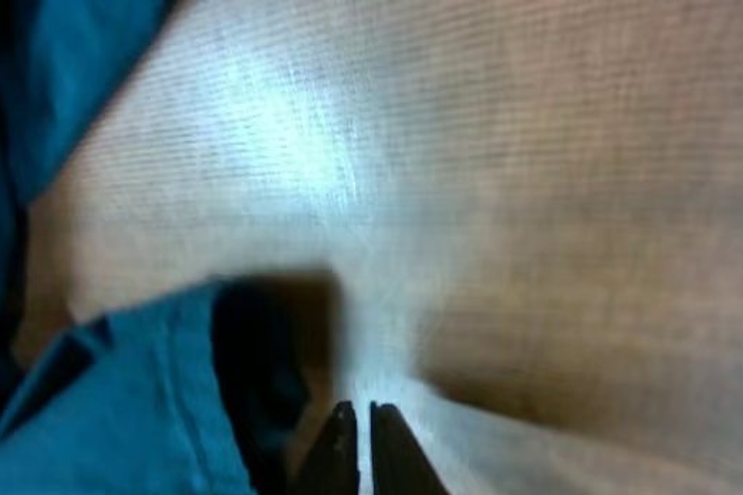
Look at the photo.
In the gripper's own coordinates, how far up or down is the navy cloth at (108, 438) from its approach axis, in cm? Say it as you would aloud. Answer: Down by two centimetres
Find the distance between the navy cloth at (108, 438) and the camera. Answer in cm. Say it as you would aloud. Answer: Eleven centimetres
How far is the navy cloth at (108, 438) laterally from where the fingertips are, in cm? Say it as you would aloud. Answer: Left by seven centimetres
